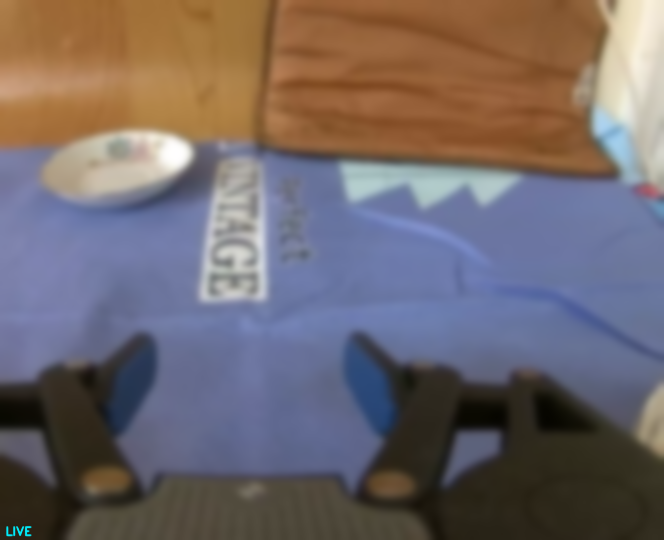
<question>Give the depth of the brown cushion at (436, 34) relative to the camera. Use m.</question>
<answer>0.413</answer>
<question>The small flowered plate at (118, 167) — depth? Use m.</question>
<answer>0.346</answer>
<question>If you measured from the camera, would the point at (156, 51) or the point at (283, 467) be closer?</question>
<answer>point at (283, 467)</answer>
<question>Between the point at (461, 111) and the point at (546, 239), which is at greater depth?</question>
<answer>point at (461, 111)</answer>
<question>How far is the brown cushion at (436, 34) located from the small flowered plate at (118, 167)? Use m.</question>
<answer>0.316</answer>
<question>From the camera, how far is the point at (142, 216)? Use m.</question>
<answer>0.296</answer>
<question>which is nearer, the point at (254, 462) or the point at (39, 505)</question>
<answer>point at (39, 505)</answer>
